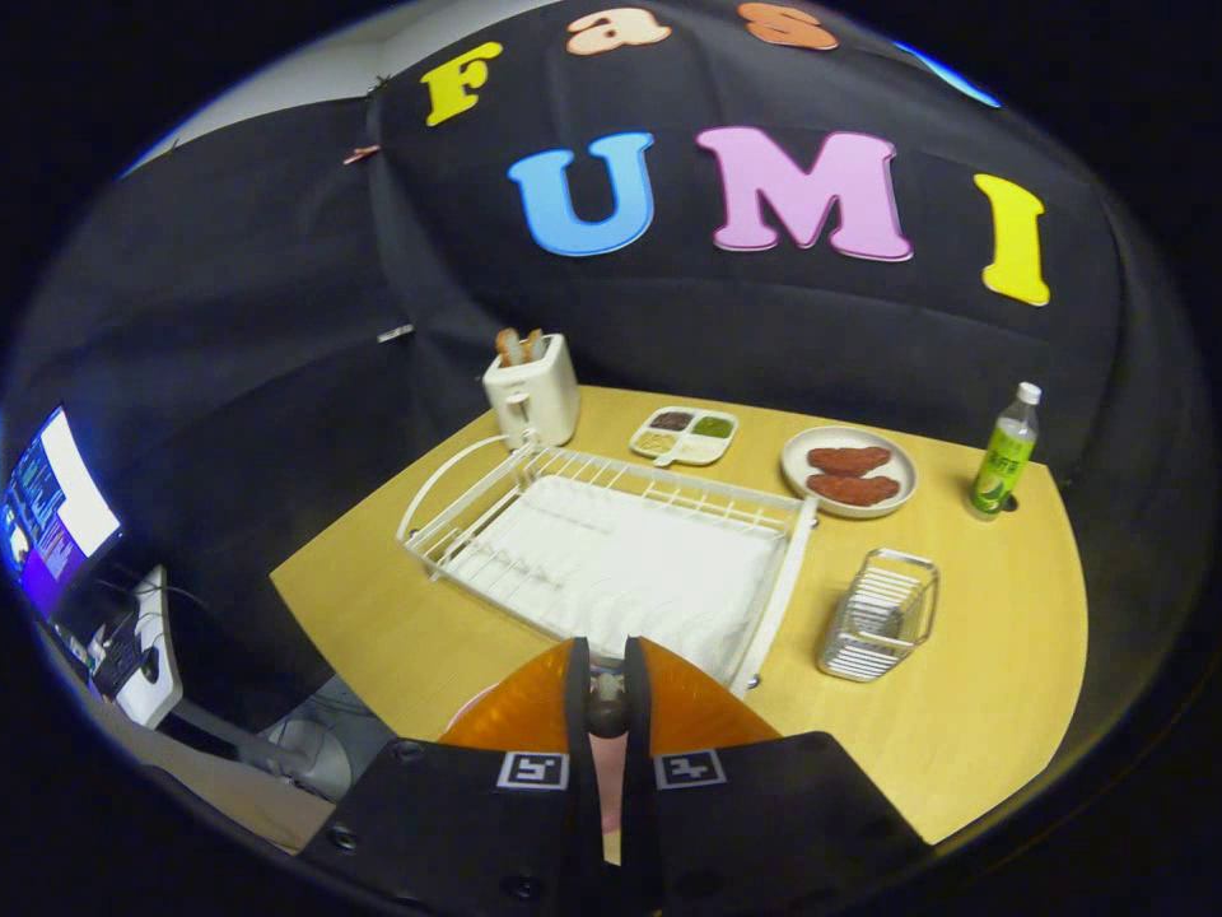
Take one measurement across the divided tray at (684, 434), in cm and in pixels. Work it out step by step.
Actual span ≈ 16.2 cm
Opposite edges: (633, 436), (733, 436)
Span in the image = 733 − 633 = 100 px
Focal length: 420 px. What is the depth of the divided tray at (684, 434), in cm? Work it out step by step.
Distance = focal length × actual span ÷ span in the image = 420 × 16.2 ÷ 100 = 68.0 cm
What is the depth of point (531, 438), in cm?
66.8
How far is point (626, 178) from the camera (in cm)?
58.8
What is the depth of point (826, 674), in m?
0.30
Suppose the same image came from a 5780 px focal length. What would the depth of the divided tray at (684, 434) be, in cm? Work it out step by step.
Distance = focal length × actual span ÷ span in the image = 5780 × 16.2 ÷ 100 = 936.4 cm
